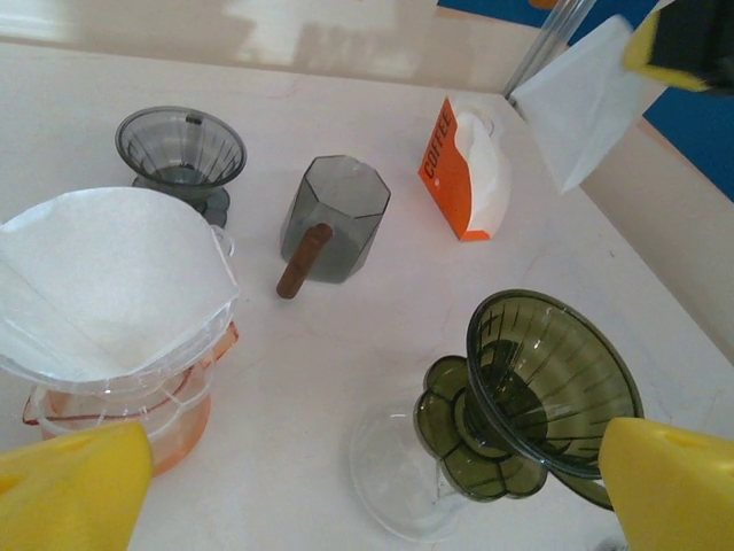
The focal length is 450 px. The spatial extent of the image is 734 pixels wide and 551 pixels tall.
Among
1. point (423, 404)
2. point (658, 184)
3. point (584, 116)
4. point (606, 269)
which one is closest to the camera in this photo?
point (423, 404)

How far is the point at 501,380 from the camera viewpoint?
0.289 meters

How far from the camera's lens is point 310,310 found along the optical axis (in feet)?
1.415

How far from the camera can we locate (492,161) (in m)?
0.538

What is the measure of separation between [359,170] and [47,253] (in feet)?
0.927

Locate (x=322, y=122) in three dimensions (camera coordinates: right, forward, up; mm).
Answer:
(-62, 627, 212)

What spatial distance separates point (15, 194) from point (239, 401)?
0.274 m

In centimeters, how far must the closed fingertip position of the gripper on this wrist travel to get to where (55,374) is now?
14.2

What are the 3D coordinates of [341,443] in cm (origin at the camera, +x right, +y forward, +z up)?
(-2.1, 36.4, -13.6)

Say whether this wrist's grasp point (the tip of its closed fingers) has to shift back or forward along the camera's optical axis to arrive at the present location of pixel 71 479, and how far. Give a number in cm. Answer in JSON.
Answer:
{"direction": "back", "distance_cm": 2.2}

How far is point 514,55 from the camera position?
2.814ft

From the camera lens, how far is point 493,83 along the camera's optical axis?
2.935ft

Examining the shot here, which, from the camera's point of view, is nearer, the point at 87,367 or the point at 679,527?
the point at 679,527

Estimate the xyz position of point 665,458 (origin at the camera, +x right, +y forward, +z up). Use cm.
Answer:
(5.0, 7.4, -3.1)

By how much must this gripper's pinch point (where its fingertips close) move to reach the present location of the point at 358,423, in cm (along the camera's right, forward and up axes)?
(-0.9, 28.7, -9.0)

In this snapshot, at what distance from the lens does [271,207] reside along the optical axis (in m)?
0.495

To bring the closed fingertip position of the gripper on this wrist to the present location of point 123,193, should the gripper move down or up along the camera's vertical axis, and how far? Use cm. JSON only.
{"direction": "up", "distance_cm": 7.5}

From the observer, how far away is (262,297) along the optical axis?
0.420 m

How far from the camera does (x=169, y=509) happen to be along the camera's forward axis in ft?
0.973

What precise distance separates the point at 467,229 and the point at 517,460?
335 millimetres

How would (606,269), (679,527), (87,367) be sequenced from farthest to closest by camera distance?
1. (606,269)
2. (87,367)
3. (679,527)

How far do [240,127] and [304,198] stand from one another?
0.217 meters

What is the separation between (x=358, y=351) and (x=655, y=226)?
0.596 meters

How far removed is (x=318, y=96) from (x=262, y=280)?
35.2 cm

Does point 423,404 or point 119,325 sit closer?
point 119,325

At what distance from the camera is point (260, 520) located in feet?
1.022

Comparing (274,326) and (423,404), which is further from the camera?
(274,326)
